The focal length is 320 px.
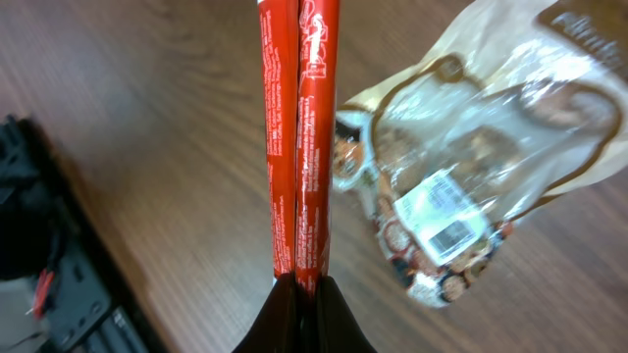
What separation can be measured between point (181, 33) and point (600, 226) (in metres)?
0.370

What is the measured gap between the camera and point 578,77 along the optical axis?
183mm

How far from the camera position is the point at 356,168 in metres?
0.215

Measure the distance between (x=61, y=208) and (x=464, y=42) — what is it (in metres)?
0.377

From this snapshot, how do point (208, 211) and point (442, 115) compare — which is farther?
point (208, 211)

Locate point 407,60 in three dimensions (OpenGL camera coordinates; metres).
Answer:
(0.073, 0.087, -0.242)

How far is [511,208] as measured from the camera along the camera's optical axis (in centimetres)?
19.1

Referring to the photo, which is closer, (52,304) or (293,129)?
(293,129)

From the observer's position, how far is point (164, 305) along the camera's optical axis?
0.926ft

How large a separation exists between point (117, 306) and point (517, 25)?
0.377 meters

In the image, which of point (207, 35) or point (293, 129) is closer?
point (293, 129)

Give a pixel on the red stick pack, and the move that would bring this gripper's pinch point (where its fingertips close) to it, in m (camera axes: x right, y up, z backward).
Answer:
[302, 137], offset (-0.002, 0.044, 0.015)

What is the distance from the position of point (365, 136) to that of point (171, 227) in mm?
195

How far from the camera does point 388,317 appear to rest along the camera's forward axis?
225 mm

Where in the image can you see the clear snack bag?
(461, 168)

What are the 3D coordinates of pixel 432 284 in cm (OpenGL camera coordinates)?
(7.6, -6.9, -19.9)

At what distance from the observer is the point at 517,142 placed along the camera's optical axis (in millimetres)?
195

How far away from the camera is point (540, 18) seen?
0.194 meters

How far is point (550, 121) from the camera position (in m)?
0.190
